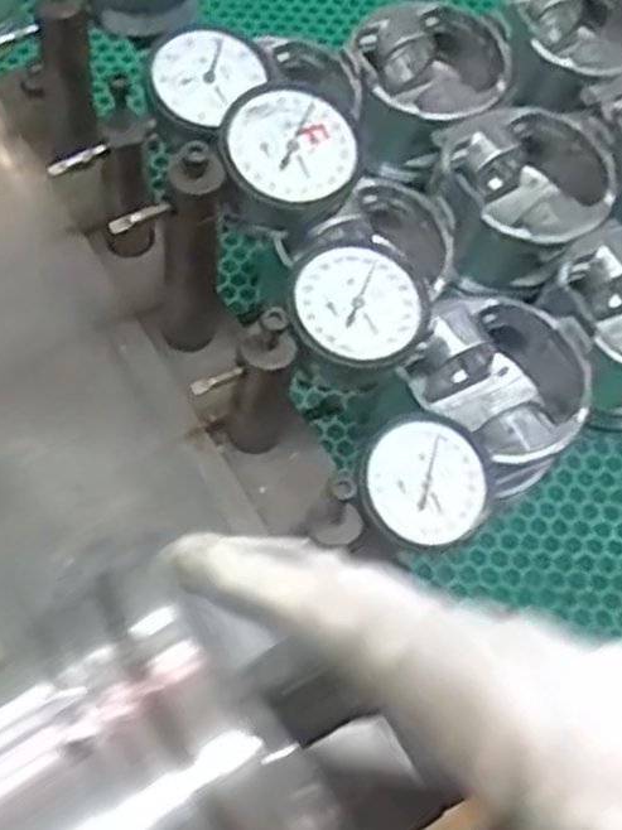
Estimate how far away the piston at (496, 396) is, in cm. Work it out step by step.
Edges: (437, 302), (564, 450)
Real size ≈ 10.8 cm
Size in the image = √((564 − 437)² + (450 − 302)²) = 195 px
Focal length ≈ 1010 px
Depth = focal length × real size / size in the image = 1010 × 10.8 / 195 = 55.9 cm
